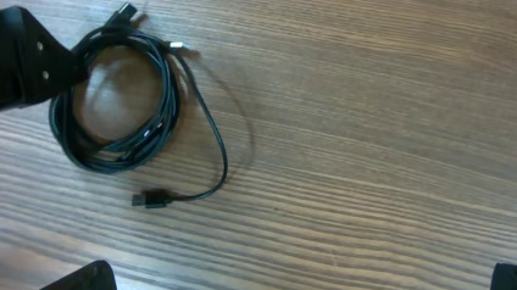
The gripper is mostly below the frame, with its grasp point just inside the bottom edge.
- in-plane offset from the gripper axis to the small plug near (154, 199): 14 cm to the left / 13 cm down
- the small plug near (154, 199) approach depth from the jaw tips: 23 cm
